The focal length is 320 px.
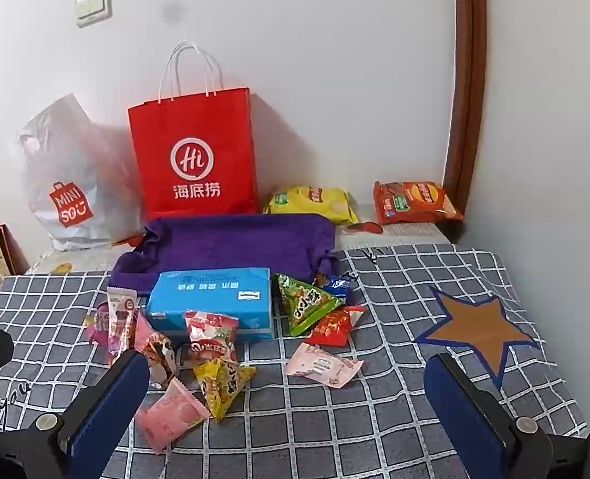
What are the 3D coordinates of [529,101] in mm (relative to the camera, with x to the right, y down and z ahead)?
(421, -257, 431)

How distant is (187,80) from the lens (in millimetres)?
581

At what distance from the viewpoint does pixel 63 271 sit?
1.705 ft

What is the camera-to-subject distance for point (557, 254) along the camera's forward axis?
0.407 metres

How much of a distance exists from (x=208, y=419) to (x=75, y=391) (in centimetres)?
17.5

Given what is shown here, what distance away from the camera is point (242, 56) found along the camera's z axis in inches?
22.39

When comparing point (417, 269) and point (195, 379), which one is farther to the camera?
point (417, 269)

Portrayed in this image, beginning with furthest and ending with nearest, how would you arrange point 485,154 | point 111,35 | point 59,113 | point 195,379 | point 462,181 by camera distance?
1. point 462,181
2. point 485,154
3. point 111,35
4. point 59,113
5. point 195,379

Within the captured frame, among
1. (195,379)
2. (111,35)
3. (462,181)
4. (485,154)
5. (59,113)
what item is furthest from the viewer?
(462,181)

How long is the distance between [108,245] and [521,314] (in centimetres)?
78.9

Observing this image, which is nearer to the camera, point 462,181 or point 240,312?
point 240,312

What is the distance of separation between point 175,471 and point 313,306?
0.827 feet

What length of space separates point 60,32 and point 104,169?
36.7 centimetres

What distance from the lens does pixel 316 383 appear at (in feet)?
1.077

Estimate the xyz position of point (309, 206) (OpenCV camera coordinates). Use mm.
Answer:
(28, -66, 648)

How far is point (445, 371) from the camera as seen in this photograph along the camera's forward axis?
91mm

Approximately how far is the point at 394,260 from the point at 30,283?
2.201 feet

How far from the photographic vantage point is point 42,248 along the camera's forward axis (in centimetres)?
75.0

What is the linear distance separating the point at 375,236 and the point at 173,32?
580 millimetres

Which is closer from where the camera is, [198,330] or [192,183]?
[198,330]

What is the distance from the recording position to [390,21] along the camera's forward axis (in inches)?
21.38

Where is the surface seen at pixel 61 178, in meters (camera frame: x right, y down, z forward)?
(-0.452, -0.127, 0.505)

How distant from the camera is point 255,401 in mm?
304
